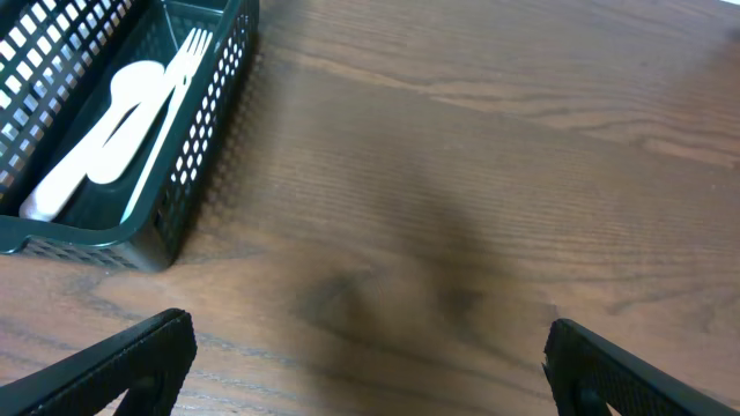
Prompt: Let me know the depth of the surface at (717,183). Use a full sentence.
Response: The depth of the surface at (717,183) is 0.366 m.

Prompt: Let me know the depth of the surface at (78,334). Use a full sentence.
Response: From the lens, the surface at (78,334) is about 0.214 m away.

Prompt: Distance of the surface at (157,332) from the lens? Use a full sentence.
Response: In this image, the depth of the surface at (157,332) is roughly 0.084 m.

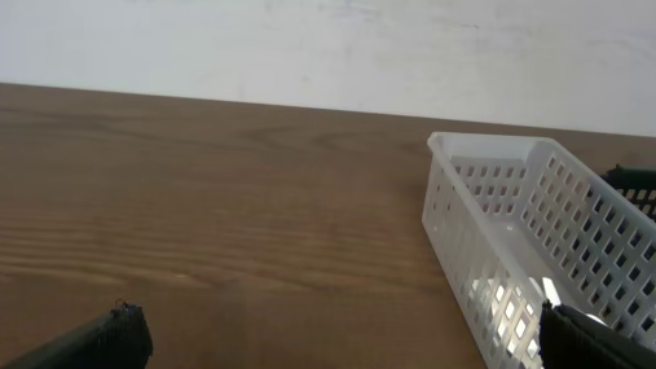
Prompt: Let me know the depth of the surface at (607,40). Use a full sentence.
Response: The depth of the surface at (607,40) is 0.569 m.

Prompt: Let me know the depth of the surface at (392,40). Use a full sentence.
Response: From the lens, the surface at (392,40) is about 0.563 m away.

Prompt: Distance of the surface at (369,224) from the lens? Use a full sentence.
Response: In this image, the depth of the surface at (369,224) is roughly 0.400 m.

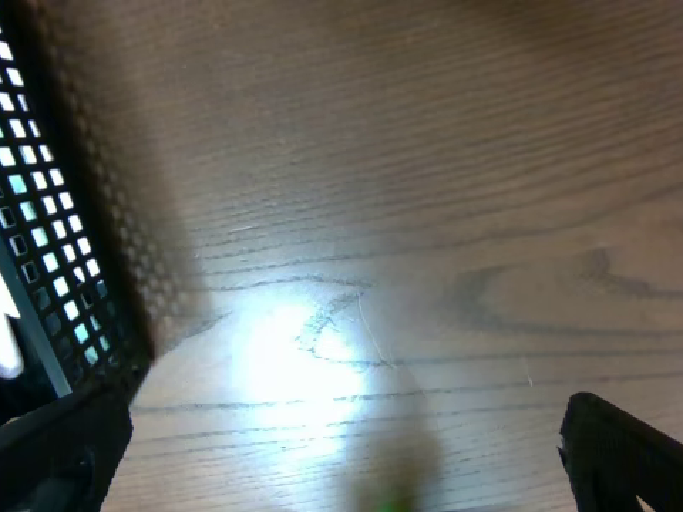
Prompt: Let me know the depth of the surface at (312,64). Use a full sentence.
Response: The depth of the surface at (312,64) is 0.232 m.

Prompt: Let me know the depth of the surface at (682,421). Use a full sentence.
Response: From the lens, the surface at (682,421) is about 0.278 m away.

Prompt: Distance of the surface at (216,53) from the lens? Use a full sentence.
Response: In this image, the depth of the surface at (216,53) is roughly 0.232 m.

